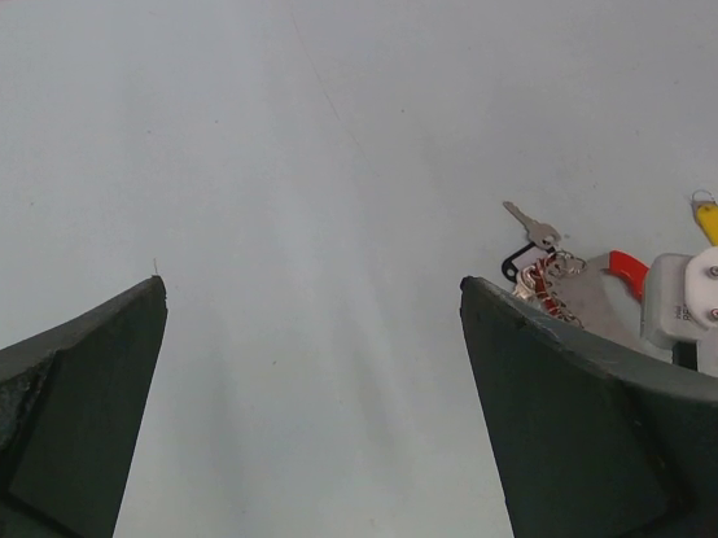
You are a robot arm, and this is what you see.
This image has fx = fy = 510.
[request] Looking down the gripper's axis, how far ahead of the tips is the silver key @ column 543, row 233?
[a] 17.9 cm [b] 9.7 cm
[reply] [a] 17.9 cm
[request] Looking at the gripper, is the silver key @ column 543, row 233 off to its left or its right?
[a] left [b] right
[reply] [b] right
